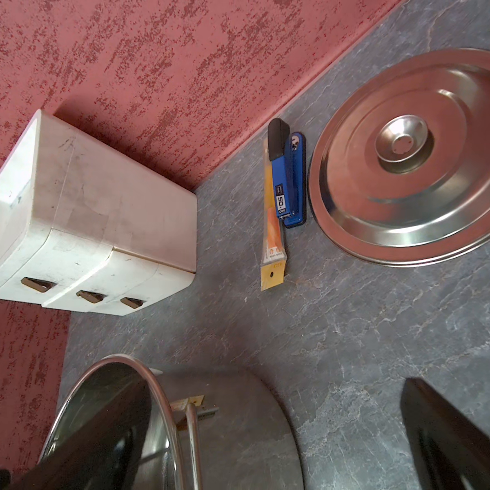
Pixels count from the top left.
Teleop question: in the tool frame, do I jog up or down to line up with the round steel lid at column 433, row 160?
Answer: up
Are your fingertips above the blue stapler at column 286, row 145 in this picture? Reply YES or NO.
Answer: NO.
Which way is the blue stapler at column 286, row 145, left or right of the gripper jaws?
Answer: right
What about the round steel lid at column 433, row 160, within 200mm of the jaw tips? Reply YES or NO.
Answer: NO.
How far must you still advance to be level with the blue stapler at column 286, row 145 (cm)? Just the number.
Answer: 35.5
